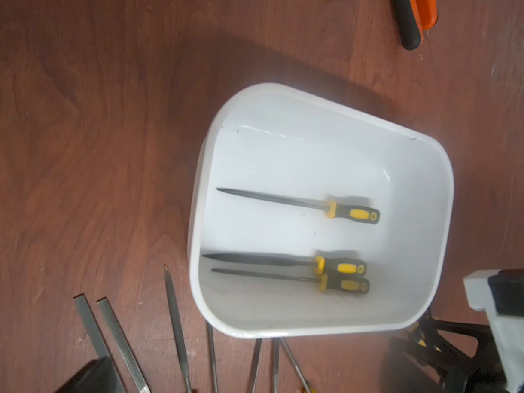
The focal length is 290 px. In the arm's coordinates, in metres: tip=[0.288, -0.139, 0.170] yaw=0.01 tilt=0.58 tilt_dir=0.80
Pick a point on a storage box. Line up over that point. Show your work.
Storage box: at (290, 92)
Going straight down, the gripper lands at: (186, 278)
Error right in the picture ≈ 0.073 m
Error up in the picture ≈ 0.113 m
Picture right, in the arm's axes = (cos(yaw), sin(yaw)) = (cos(0.01), sin(0.01)) = (1.000, 0.010)
Picture up, in the arm's axes = (-sin(yaw), cos(yaw)) = (-0.010, 1.000)
Move = error right × picture right + error up × picture up = 0.073 × (1.000, 0.010) + 0.113 × (-0.010, 1.000) = (0.072, 0.114) m
Goal = tip + move = (0.288, -0.139) + (0.072, 0.114) = (0.360, -0.025) m
Distance to move = √(0.072² + 0.114²) = 0.135 m
Lined up before moving (within 0.02 m)? 0.135 ≥ 0.02, so no
